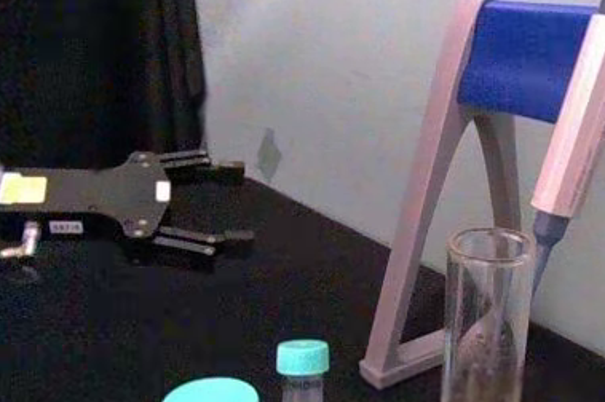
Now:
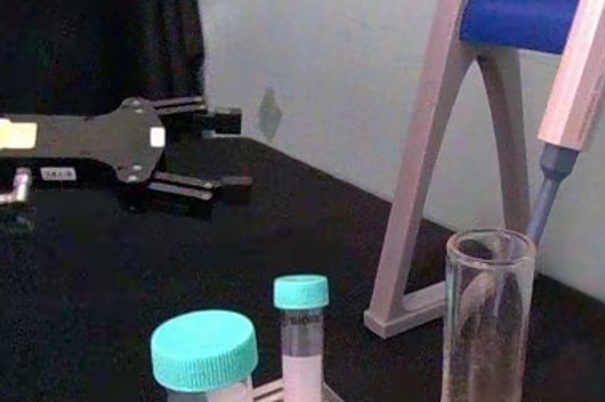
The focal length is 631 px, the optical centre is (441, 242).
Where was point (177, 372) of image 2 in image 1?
out of view
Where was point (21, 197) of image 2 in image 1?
[30, 250]
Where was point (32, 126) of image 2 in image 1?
[42, 181]
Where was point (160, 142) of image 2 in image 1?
[165, 196]
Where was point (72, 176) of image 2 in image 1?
[79, 229]
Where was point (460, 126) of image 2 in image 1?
[456, 177]
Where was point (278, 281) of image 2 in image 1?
[281, 347]
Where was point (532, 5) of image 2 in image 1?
[527, 75]
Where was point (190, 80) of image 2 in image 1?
[192, 122]
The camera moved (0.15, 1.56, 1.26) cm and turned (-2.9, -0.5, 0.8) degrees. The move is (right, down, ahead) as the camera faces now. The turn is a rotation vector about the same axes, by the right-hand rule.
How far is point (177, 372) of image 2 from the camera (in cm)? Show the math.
Same point in image 1: out of view, so can't triangulate
Depth ≈ 20.1 cm
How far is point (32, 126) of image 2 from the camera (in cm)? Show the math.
Same point in image 1: (42, 181)
Lens distortion: small
Corrected for the turn = (42, 181) rotated by (2.9, 0.5, -0.8) degrees = (46, 155)
Parallax in y = 155 − 126 = 29 px
Pixels from centre = 155 − 242 = -87 px
Depth = (focal length × move down − pixels from centre × move ahead) / parallax = (631 × 1.56 − (-87) × 1.26) / 29 = (984.36 − (-109.62)) / 29 = 1093.98 / 29 = 37.7 cm
